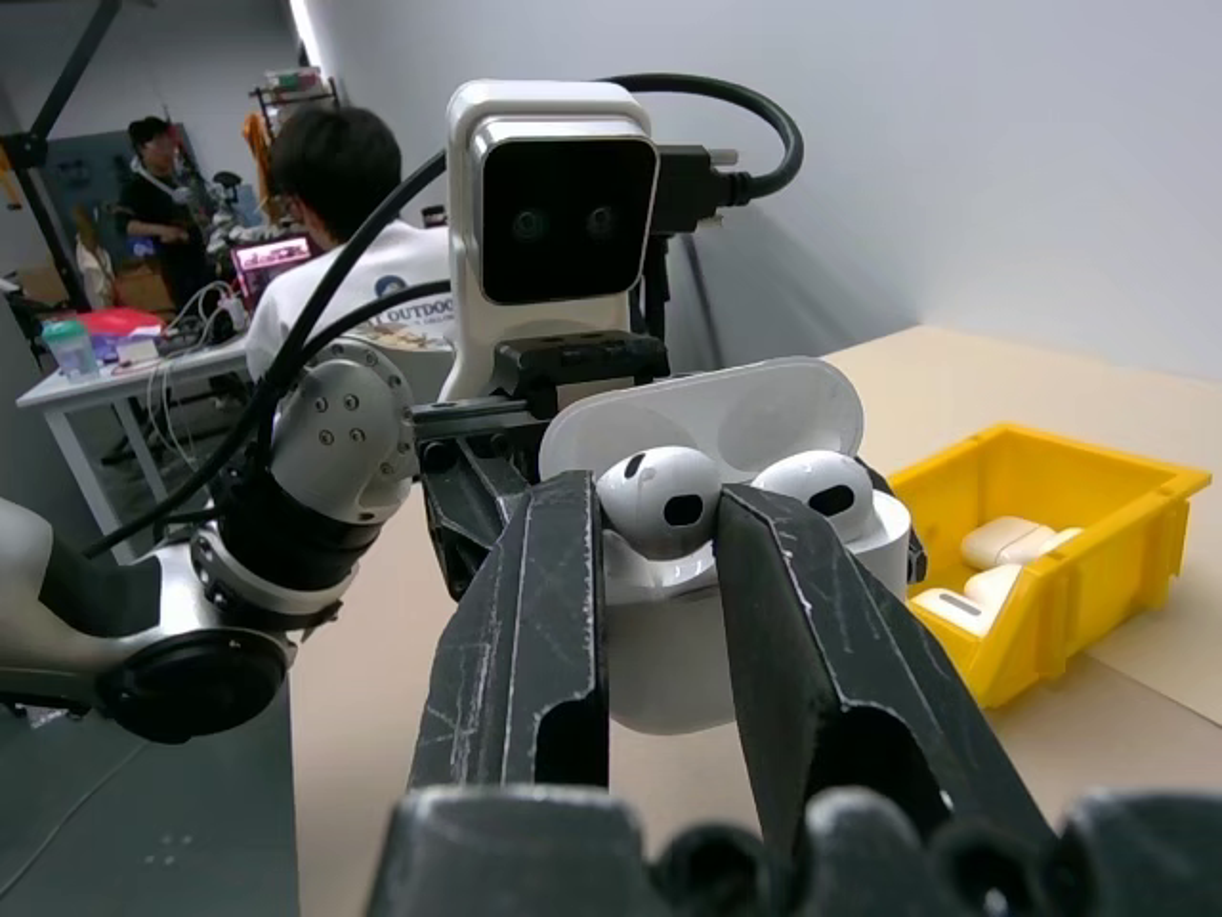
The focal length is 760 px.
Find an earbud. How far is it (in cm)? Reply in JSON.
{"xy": [655, 503], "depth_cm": 9.5}
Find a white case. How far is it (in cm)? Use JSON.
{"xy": [669, 663], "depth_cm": 11.5}
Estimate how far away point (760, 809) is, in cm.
7.6
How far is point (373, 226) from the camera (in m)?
0.237
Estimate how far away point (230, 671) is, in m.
0.296
